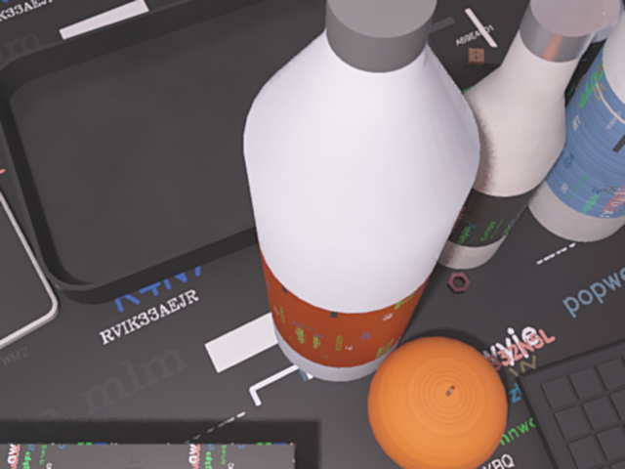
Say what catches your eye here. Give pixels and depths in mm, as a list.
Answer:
- bottle (356, 183): 233 mm

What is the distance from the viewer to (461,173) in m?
0.252

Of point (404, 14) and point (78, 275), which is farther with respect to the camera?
point (78, 275)

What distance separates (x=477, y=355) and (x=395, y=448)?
2.76 inches

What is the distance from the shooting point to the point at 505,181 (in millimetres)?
374

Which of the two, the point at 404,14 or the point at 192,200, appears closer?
the point at 404,14

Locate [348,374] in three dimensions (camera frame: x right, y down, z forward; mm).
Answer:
(22, 87, 448)

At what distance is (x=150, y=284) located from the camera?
48.9 centimetres

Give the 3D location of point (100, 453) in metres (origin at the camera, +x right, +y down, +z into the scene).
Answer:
(-0.111, 0.115, 0.375)

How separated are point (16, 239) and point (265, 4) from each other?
0.872 ft

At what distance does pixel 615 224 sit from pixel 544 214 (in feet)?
0.151

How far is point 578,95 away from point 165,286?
28.9 cm

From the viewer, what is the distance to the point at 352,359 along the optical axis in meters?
0.408

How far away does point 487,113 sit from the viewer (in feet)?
1.155

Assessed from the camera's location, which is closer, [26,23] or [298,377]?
[298,377]

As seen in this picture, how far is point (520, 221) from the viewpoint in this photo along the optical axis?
0.510m

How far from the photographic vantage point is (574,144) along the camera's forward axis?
16.84 inches

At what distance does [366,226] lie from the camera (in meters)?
0.244
